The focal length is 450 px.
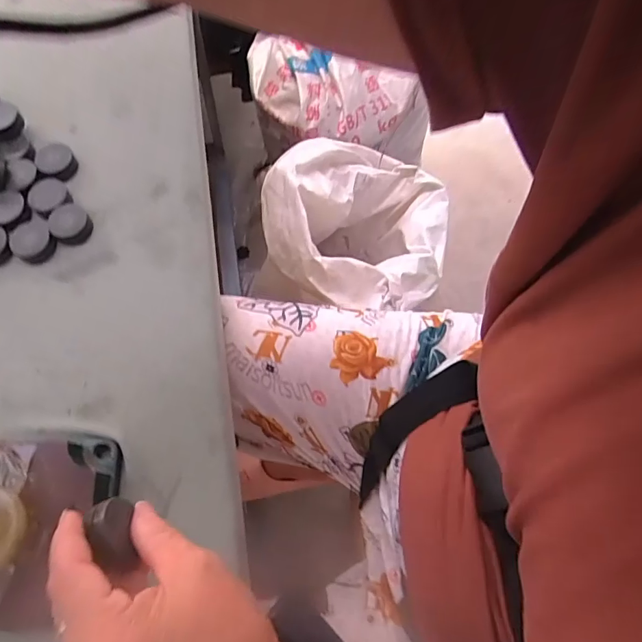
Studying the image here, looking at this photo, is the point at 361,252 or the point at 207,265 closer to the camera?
the point at 207,265

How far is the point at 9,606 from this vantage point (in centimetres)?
22.9

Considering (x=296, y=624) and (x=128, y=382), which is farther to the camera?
(x=128, y=382)

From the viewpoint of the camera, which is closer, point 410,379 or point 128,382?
point 128,382

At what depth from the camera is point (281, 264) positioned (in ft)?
2.173

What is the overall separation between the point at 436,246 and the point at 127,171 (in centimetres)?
56.5

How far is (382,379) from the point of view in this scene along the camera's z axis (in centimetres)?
39.1

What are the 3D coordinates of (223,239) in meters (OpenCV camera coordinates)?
(-0.233, -0.187, 1.058)

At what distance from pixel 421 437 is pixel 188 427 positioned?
0.544 feet

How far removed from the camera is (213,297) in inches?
14.61

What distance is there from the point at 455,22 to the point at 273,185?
54.0 centimetres

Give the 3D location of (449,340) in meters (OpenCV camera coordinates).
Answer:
(0.114, 0.019, 0.412)

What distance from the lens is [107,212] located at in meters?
0.391

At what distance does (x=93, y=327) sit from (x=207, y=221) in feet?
0.438

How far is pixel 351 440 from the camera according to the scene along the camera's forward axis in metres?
0.399

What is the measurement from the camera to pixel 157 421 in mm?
304

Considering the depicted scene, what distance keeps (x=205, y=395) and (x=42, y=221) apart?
212mm

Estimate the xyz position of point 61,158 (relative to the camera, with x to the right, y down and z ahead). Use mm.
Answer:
(-229, -141, 392)

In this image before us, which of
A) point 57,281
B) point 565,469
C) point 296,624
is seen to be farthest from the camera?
point 57,281

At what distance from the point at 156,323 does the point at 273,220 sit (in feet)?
1.143

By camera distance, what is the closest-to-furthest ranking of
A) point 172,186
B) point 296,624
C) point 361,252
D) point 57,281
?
point 296,624 < point 57,281 < point 172,186 < point 361,252

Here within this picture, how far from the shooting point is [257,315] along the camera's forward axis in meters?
0.399

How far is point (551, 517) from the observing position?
0.575ft
